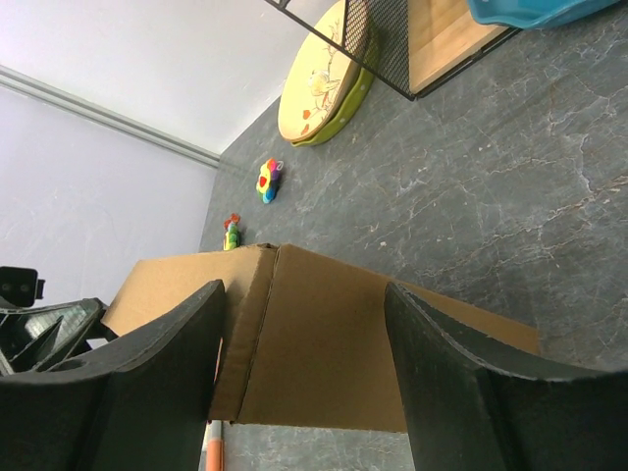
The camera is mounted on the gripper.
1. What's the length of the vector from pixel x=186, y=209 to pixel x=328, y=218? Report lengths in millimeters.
598 millimeters
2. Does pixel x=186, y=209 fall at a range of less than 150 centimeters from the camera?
Yep
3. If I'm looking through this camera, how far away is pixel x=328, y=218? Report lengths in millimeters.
453 millimeters
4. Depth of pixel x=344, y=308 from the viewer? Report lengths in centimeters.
14.7 centimeters
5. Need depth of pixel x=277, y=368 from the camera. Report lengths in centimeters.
12.8 centimeters
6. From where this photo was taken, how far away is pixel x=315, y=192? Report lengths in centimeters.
49.6 centimeters
